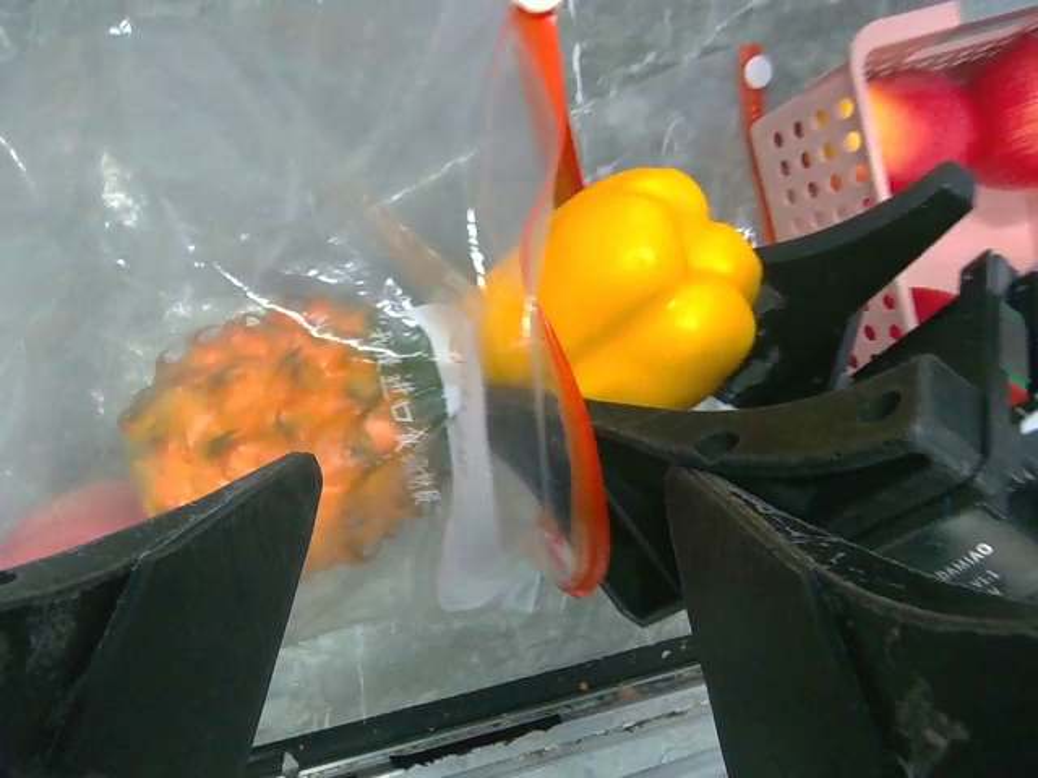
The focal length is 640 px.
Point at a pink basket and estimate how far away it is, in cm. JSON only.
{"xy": [816, 149], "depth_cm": 29.7}
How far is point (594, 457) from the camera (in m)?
0.156
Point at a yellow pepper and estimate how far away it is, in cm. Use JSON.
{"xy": [651, 284], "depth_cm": 15.3}
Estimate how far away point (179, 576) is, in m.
0.089
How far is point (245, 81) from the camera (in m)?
0.274
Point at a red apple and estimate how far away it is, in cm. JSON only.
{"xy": [1003, 88], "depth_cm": 32.8}
